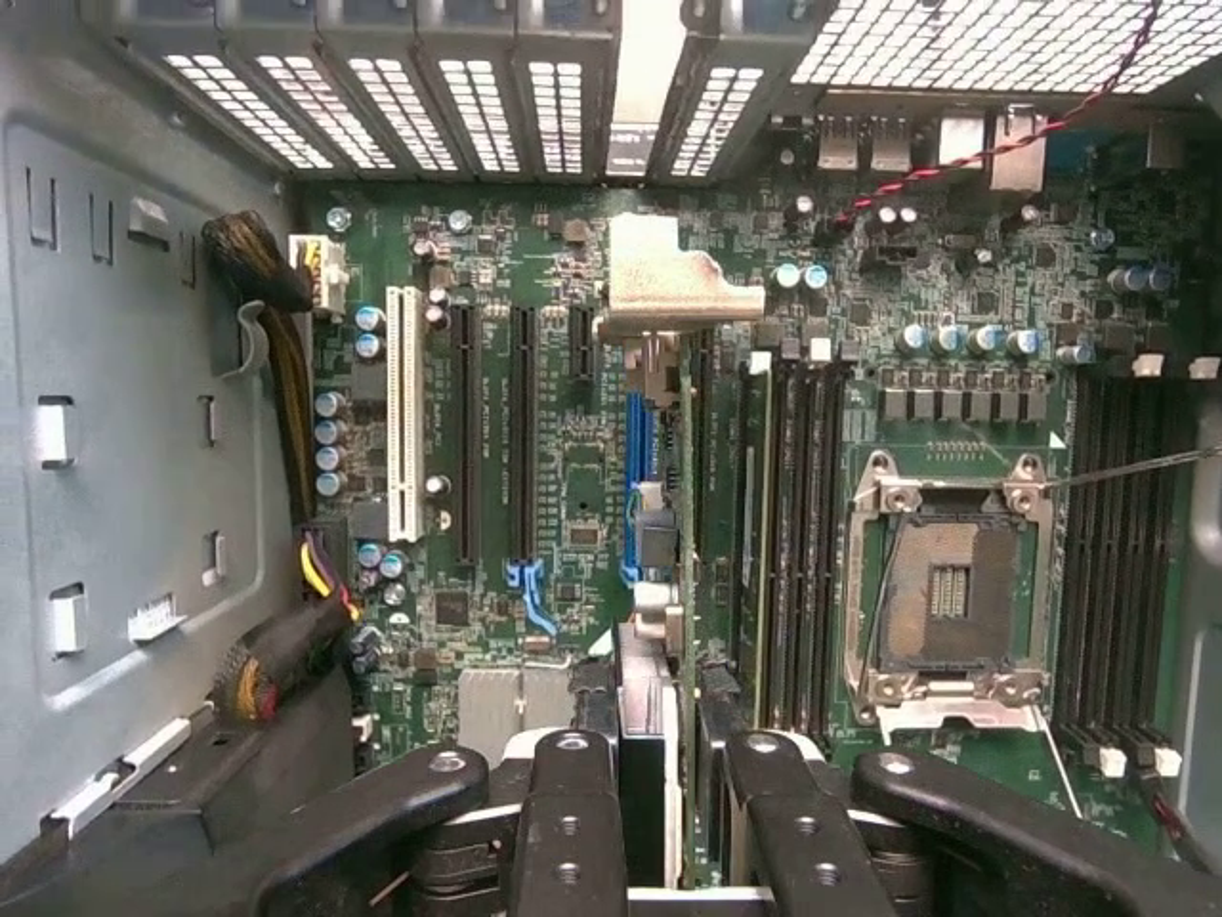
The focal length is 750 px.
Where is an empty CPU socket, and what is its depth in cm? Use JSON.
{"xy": [949, 575], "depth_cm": 27.5}
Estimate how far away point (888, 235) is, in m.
0.26
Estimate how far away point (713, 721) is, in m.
0.12
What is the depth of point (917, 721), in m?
0.27
